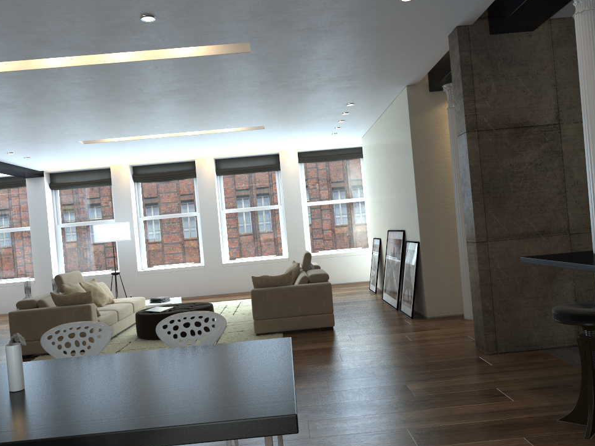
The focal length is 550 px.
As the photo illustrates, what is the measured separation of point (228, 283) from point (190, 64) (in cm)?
712

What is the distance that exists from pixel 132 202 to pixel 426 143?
721cm

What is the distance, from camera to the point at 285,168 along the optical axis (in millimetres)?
11968

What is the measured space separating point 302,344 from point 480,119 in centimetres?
302

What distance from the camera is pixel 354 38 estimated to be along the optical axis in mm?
5054

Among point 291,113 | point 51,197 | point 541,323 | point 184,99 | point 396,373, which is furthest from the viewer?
point 51,197

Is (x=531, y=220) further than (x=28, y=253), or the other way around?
(x=28, y=253)

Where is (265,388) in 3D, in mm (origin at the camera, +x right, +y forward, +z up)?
(-115, 1948, -592)

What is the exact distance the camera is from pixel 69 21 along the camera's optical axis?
412cm

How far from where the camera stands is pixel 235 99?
697 centimetres

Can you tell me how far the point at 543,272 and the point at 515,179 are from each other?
876mm

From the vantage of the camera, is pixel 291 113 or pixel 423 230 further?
pixel 291 113

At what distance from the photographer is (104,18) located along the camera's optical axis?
4117 mm

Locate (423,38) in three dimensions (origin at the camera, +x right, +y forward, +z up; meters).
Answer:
(1.20, 5.23, 1.76)

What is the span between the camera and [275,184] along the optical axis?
40.4ft

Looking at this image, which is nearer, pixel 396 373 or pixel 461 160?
pixel 396 373

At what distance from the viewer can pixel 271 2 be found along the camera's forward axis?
4.11m

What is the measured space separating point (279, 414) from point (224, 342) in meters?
4.94

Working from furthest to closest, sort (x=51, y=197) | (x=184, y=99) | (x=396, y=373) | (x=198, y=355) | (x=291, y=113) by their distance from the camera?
(x=51, y=197) → (x=291, y=113) → (x=184, y=99) → (x=396, y=373) → (x=198, y=355)

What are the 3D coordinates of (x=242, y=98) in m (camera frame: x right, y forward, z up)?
(-0.70, 6.94, 1.58)

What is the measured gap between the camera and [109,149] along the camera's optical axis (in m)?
9.79

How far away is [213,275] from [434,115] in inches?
258

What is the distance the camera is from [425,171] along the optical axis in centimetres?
701
